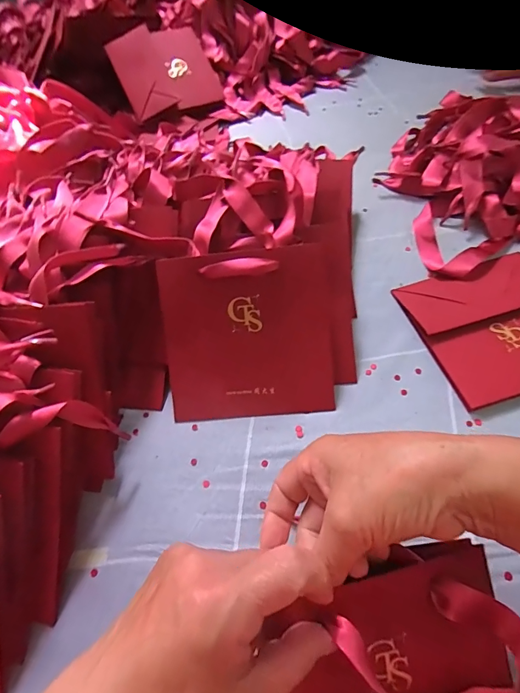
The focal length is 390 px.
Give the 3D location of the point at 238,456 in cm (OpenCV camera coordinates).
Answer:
(-1.8, 9.0, 31.6)

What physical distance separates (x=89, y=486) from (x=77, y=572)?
0.059m

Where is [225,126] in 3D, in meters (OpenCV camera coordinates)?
(-0.055, -0.346, 0.612)

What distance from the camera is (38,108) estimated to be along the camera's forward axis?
1.438ft

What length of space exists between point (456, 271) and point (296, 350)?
0.187 meters

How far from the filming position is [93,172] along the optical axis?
15.80 inches

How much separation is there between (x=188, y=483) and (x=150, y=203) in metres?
0.246

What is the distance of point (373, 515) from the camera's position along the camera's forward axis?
183 millimetres

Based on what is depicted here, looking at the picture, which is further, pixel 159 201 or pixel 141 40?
pixel 141 40

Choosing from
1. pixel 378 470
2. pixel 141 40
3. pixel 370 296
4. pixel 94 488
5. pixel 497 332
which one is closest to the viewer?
pixel 378 470

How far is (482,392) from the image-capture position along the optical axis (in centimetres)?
31.8

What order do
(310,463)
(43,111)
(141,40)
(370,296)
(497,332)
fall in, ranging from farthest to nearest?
1. (141,40)
2. (43,111)
3. (370,296)
4. (497,332)
5. (310,463)

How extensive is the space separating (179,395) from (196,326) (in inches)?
2.42

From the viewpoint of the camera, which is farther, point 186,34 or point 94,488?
point 186,34

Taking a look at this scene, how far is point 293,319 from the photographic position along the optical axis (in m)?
0.325

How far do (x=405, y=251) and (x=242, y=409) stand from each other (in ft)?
0.813

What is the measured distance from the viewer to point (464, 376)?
1.078ft

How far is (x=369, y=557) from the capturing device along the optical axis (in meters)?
0.221

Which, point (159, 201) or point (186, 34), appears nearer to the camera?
point (159, 201)

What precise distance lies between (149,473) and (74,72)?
2.397 ft

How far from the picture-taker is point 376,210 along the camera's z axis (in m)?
0.464

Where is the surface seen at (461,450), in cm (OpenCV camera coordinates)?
(9.5, 4.9, 18.4)

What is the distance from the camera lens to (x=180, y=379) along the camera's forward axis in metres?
0.333
